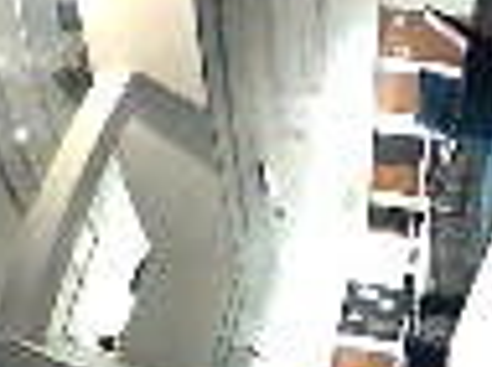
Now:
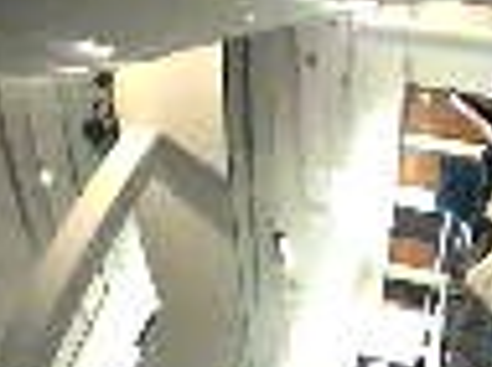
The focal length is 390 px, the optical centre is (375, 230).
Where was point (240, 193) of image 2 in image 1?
[220, 125]
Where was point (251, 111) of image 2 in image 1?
[224, 39]
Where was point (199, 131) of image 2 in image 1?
[174, 67]
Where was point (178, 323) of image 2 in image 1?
[170, 262]
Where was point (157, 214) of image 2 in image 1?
[139, 155]
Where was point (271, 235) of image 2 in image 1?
[254, 165]
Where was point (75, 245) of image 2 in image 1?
[60, 196]
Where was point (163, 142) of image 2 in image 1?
[138, 81]
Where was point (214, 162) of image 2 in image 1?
[192, 95]
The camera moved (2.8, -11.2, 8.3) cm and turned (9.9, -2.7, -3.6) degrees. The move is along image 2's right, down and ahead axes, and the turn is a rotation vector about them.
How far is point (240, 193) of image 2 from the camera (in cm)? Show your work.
Same point in image 1: (220, 125)
Lens distortion: too large to triangulate
Estimated depth ~ 362.4 cm
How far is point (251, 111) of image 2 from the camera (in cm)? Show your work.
Same point in image 1: (224, 39)
Lens distortion: too large to triangulate
Estimated depth ~ 352.3 cm
